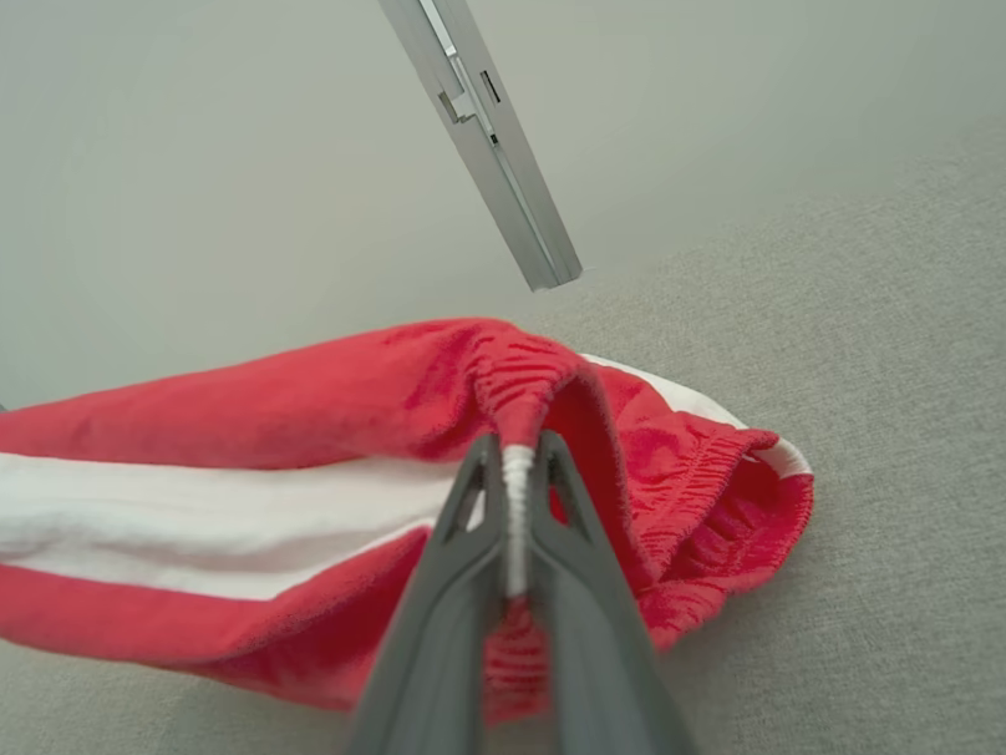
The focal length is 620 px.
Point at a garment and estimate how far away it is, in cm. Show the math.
Pixel: (172, 523)
Opposite edges: (229, 368), (286, 698)
Size in the image = sqrt((286 - 229)**2 + (698 - 368)**2) = 335 px
True size ~ 7.7 cm
Depth = focal length * true size / size in the image = 620 * 7.7 / 335 = 14.3 cm
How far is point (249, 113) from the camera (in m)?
0.724
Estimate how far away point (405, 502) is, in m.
0.120
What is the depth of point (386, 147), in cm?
72.6
